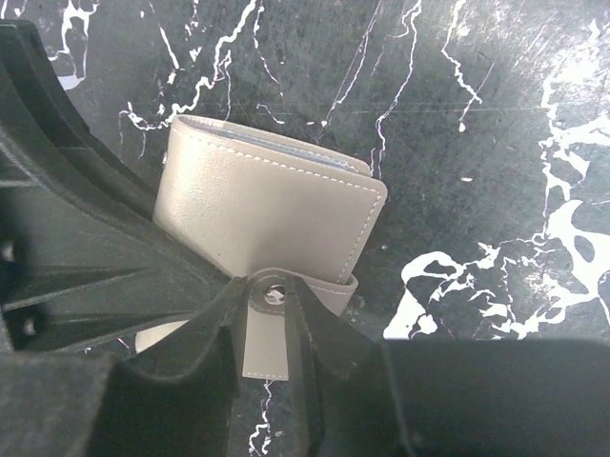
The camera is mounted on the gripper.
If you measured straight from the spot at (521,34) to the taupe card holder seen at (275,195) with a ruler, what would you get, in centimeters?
9.0 cm
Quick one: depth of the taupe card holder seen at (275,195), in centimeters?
14.3 cm
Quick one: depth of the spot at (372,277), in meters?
0.170 m
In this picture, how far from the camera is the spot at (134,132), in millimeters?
186 mm
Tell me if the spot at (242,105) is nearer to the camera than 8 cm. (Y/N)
N
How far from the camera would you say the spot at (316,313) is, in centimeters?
10.6 cm
